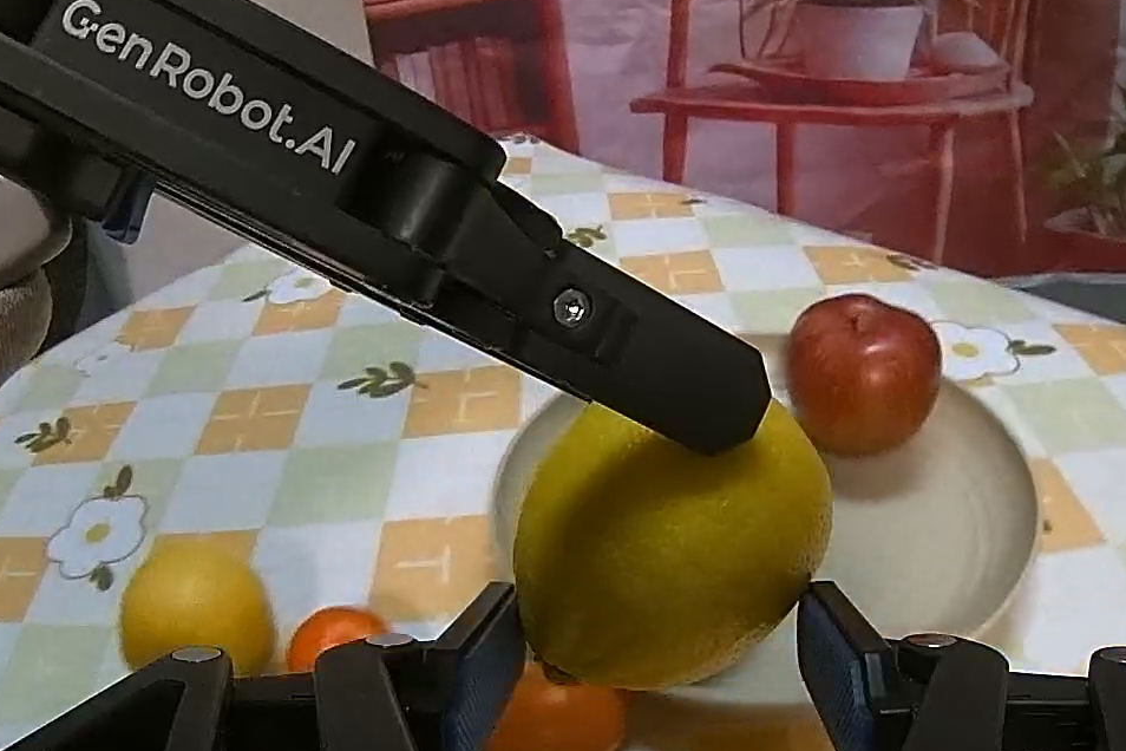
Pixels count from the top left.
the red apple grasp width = 2.3 inches
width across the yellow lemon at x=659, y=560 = 2.0 inches
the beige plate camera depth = 12.2 inches
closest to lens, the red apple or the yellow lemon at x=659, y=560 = The yellow lemon
